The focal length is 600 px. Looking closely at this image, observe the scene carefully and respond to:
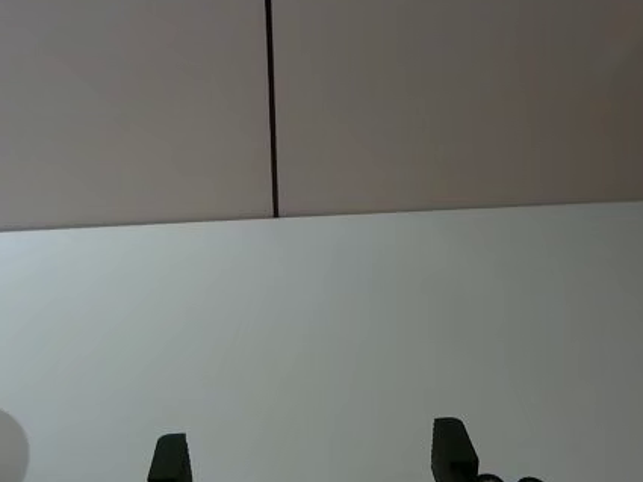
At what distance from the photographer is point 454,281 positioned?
42.1cm

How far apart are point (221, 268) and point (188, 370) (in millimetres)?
95

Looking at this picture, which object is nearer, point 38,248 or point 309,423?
point 309,423

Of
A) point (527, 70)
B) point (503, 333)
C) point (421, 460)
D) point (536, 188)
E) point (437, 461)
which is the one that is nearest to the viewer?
point (437, 461)

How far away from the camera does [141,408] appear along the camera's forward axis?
330 mm

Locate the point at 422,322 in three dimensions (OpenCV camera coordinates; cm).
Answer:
(6.6, 5.4, 38.9)

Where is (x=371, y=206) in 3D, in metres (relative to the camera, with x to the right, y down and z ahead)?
(0.040, -0.028, 0.483)

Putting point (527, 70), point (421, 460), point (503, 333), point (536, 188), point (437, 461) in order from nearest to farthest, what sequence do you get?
point (437, 461) < point (421, 460) < point (503, 333) < point (527, 70) < point (536, 188)

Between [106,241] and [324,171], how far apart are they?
177 mm

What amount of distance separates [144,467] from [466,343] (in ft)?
0.675

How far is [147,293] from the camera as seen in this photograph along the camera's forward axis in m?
0.405

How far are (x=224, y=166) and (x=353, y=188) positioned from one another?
0.332 ft

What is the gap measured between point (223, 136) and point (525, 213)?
24.6cm

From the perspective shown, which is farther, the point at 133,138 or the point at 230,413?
the point at 133,138

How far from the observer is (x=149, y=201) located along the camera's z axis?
1.521 ft

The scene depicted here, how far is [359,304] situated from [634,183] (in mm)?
262

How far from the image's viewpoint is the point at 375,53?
41.0cm

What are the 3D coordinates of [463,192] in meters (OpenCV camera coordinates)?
(0.114, -0.038, 0.485)

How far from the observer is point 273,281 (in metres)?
0.418

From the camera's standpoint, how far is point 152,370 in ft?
1.155

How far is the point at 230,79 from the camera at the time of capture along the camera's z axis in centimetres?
41.2

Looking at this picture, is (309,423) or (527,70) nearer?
(309,423)

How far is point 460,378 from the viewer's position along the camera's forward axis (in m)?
0.356
